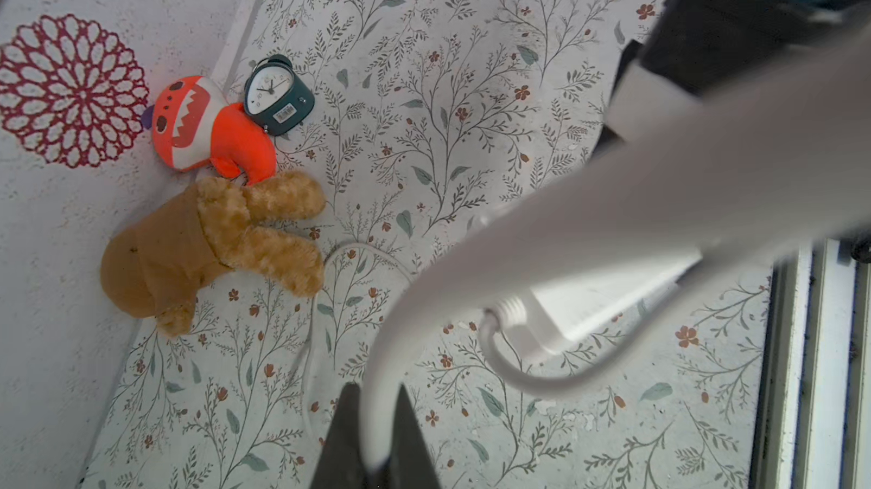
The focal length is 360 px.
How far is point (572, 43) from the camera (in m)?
0.448
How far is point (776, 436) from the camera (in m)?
0.319
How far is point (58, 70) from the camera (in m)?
0.413
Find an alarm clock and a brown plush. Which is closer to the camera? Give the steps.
Alarm clock: at (279, 100), depth ≈ 49.3 cm
Brown plush: at (199, 237), depth ≈ 42.6 cm
Compare the depths: 42.6 < 49.3
Closer to the camera: brown plush
